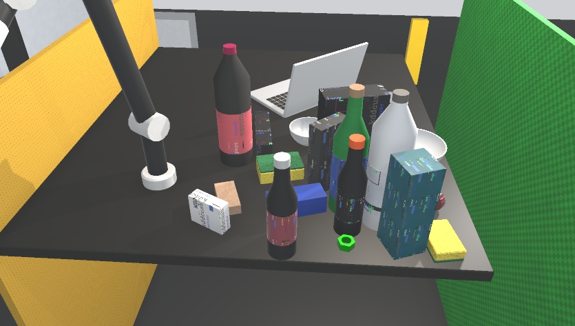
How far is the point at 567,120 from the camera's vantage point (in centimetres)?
100.0

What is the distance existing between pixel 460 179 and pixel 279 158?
3.666 ft

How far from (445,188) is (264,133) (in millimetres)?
495

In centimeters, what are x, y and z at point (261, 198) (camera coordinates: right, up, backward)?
(-6.2, -8.4, -105.6)

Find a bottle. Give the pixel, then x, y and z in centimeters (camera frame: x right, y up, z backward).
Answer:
(233, 109), at (-12.9, 12.7, -106.5)

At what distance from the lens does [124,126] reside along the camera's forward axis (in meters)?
1.330

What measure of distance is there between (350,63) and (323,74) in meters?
0.111

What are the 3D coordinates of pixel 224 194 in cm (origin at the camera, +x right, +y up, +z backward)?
(-14.7, -7.3, -102.6)

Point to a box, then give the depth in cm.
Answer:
(263, 133), 122.4 cm

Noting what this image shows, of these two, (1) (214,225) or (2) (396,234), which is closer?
(2) (396,234)

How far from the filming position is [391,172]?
84.3 cm

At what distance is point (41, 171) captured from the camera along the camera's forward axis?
1093 millimetres

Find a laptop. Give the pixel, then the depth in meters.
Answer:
(311, 80), 1.338 meters

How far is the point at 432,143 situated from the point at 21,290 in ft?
3.566

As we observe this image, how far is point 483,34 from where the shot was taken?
1.507 meters

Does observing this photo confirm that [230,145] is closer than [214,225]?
No

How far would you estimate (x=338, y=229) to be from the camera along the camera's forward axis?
0.950 metres

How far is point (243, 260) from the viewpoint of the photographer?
0.897 meters

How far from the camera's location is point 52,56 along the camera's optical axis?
1119 millimetres

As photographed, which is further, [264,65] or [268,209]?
[264,65]
